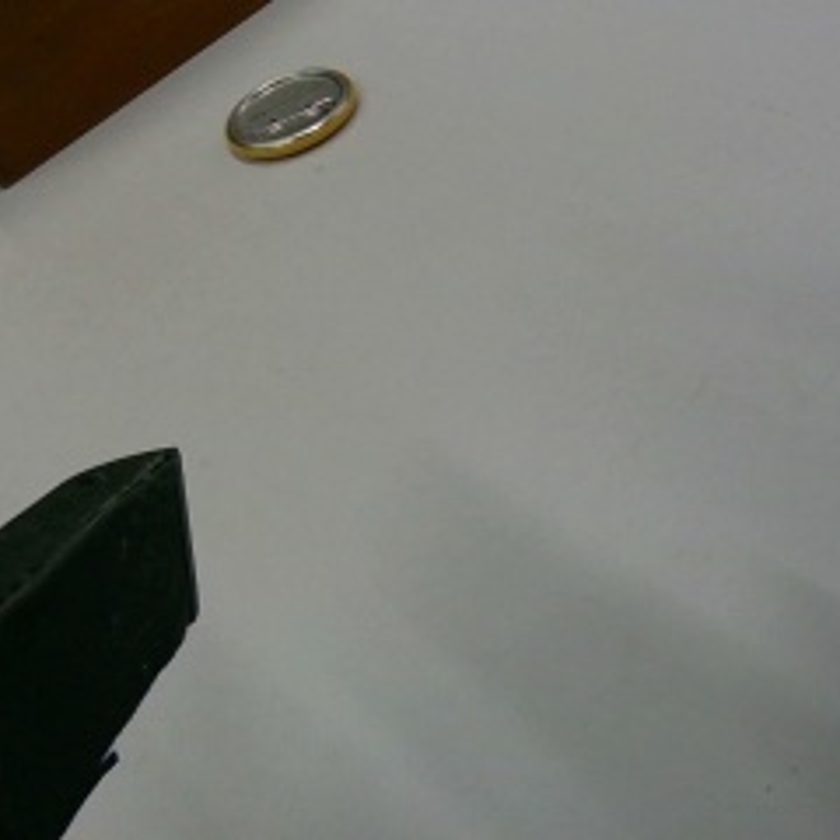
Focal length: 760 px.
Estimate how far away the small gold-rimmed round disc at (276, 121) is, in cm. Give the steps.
Physical span ≈ 4.3 cm
Edge pixels: (229, 145), (351, 84)
Apparent span = √((351 − 229)² + (145 − 84)²) = 136 px
Distance = focal length × physical span / apparent span = 760 × 4.3 / 136 = 24.0 cm
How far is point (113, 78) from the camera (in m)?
0.27
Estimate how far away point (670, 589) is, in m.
0.13
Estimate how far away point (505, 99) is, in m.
0.22
